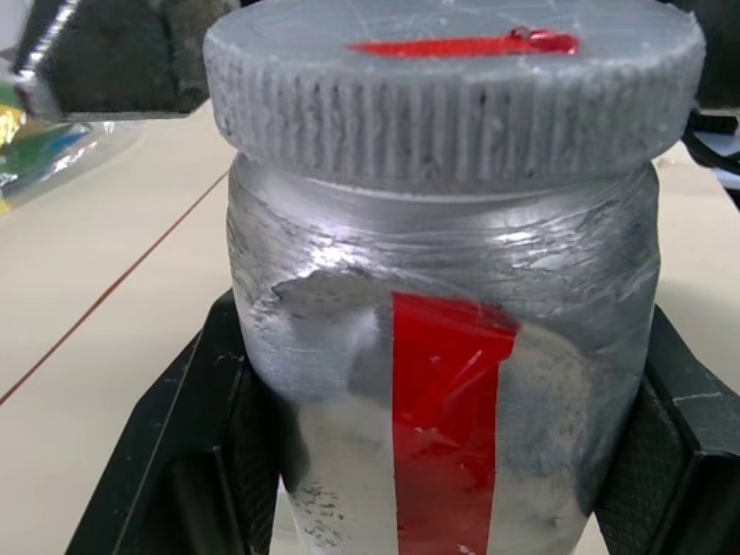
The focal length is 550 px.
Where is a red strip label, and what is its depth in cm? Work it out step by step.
Pixel: (452, 345)
Edge pixels: (393, 433), (494, 433)
Size in the image = 494 − 393 = 101 px
Real size ≈ 1.1 cm
Depth = focal length × real size ÷ size in the image = 550 × 1.1 ÷ 101 = 6.0 cm
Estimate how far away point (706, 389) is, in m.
0.062
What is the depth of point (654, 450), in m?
0.061
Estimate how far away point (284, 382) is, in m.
0.063
